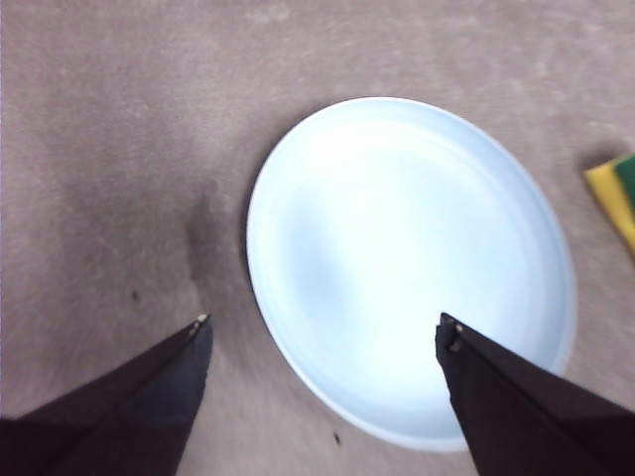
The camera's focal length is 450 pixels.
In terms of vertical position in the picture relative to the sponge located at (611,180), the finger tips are further down.
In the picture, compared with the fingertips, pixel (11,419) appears lower.
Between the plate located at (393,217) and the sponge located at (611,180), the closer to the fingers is the plate.
